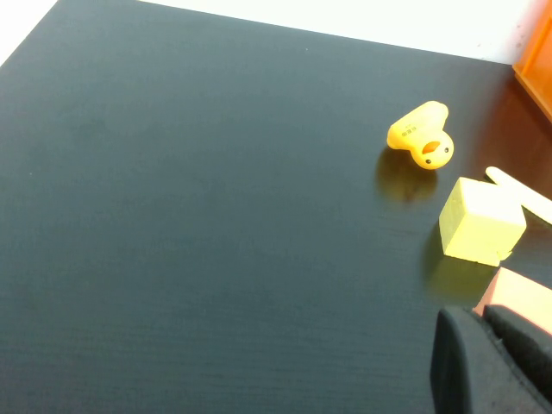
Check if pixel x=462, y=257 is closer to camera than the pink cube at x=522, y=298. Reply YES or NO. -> NO
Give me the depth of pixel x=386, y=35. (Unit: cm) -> 57.4 centimeters
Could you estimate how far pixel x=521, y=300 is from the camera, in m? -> 0.255 meters
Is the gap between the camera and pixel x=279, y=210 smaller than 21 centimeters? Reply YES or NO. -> NO
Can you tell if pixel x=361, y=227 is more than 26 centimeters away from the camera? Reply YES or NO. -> YES
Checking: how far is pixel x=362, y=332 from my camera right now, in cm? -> 27.1 centimeters
